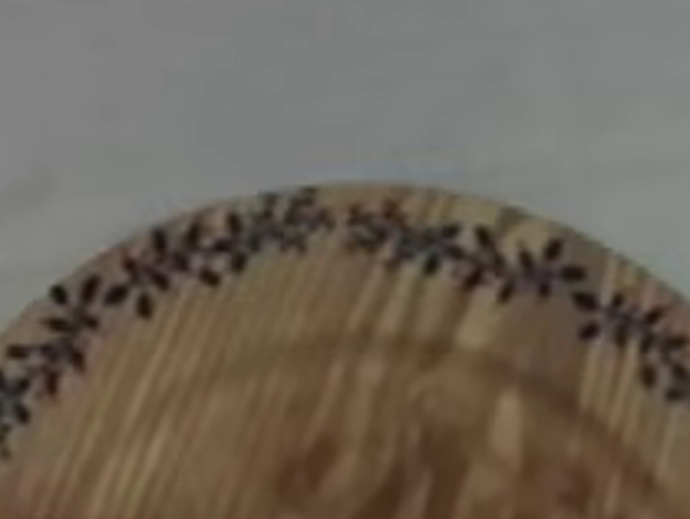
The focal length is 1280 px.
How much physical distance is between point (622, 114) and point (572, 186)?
3.7 cm

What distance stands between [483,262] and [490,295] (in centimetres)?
1.2

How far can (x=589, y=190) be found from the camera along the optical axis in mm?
455

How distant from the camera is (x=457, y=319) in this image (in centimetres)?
43.2

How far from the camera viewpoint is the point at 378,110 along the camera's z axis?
469 mm

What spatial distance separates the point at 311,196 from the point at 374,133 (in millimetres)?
35

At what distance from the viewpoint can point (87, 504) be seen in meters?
0.414

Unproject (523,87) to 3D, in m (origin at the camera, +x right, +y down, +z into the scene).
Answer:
(0.066, -0.064, 0.473)

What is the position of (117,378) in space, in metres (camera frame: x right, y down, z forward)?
(-0.078, 0.039, 0.430)

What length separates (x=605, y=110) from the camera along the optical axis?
46.8cm

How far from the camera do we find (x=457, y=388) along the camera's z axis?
16.67 inches

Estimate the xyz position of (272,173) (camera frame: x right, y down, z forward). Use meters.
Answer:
(-0.026, -0.031, 0.459)

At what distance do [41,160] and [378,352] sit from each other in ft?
0.479

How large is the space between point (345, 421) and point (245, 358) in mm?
40

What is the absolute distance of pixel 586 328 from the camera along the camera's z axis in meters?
0.426

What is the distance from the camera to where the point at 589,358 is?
16.63 inches

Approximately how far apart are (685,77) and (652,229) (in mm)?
67

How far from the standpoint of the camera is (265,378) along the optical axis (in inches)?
16.89
